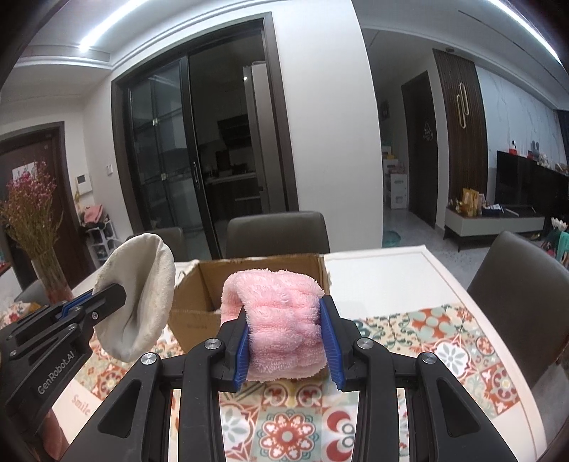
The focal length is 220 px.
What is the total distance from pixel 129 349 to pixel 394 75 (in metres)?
4.019

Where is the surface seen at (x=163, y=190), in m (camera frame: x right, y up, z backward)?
(-1.079, 0.475, -1.648)

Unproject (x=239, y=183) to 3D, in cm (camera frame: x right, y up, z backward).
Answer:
(-77.2, 99.0, -337.2)

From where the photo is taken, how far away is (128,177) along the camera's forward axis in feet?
5.137

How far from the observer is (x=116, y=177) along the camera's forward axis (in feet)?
4.907

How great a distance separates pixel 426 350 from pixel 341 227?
1.260 meters

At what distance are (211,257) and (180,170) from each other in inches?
32.13

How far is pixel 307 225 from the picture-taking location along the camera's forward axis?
2.476 feet

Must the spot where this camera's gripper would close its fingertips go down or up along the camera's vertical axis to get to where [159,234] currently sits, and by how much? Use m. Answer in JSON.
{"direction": "up", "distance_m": 0.083}

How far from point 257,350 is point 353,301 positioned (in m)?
0.413

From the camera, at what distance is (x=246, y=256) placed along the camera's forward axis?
30.91 inches

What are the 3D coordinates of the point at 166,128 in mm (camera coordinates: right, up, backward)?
(-990, 950, -1411)

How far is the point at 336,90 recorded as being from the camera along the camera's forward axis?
1128mm

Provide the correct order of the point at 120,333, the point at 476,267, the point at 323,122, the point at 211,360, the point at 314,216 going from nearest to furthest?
1. the point at 211,360
2. the point at 120,333
3. the point at 314,216
4. the point at 323,122
5. the point at 476,267

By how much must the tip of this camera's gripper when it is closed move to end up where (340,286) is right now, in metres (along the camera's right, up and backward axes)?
(0.128, -0.067, -0.392)

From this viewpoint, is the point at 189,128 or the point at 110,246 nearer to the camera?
the point at 189,128

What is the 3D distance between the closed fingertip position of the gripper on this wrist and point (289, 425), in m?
0.236

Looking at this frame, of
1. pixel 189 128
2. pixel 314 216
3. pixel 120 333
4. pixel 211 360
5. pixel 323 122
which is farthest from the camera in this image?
pixel 189 128

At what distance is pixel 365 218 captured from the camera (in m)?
1.462

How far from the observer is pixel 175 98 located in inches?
51.11

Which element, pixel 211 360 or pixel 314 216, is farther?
pixel 314 216

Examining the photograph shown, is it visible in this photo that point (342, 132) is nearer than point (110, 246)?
Yes

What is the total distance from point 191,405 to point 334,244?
156.8 cm

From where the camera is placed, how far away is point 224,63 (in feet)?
6.328

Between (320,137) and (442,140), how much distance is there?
178.6 centimetres

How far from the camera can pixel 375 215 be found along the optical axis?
1444 millimetres

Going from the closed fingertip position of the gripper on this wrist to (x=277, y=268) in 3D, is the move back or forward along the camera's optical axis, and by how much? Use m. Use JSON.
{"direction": "forward", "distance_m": 0.250}
